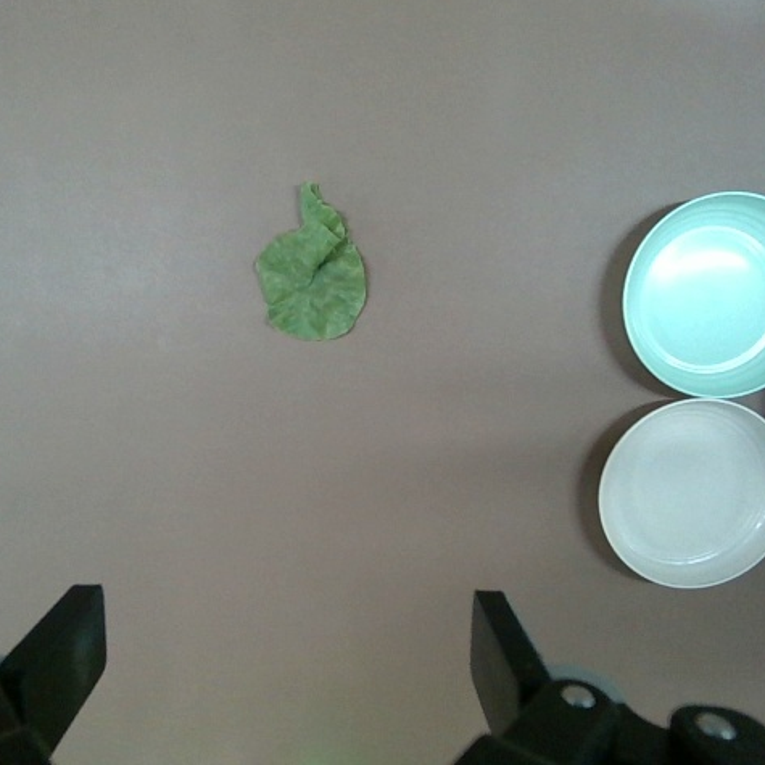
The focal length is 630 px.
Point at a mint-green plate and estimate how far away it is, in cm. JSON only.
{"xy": [727, 282], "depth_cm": 61.2}
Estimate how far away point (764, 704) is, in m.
0.674
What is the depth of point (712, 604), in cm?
66.0
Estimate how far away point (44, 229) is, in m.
0.613
